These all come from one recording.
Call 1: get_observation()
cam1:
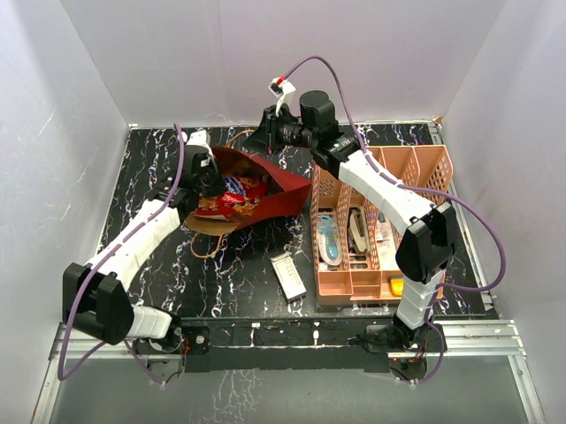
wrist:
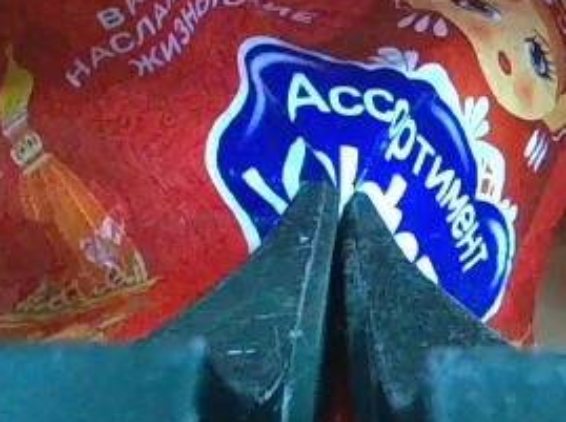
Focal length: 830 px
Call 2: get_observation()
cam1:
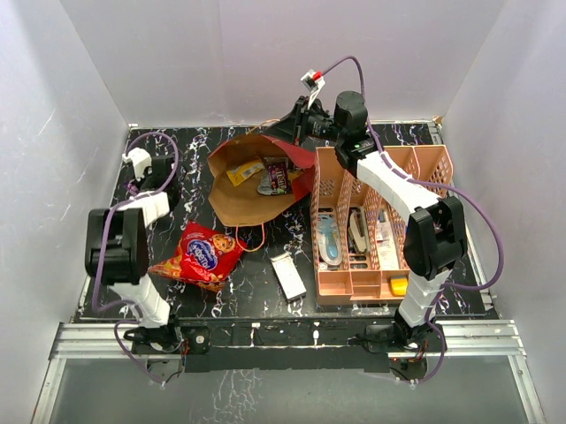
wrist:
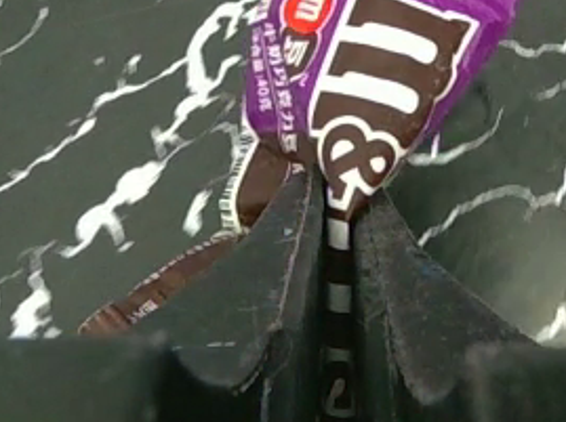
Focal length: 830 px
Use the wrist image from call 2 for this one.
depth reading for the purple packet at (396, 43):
5.2 inches
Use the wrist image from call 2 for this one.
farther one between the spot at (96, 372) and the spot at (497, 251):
the spot at (497, 251)
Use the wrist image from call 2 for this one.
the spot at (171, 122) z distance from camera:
9.1 inches
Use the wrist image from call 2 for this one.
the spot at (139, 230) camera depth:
9.1 inches
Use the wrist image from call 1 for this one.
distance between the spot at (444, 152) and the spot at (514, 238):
1.3 inches
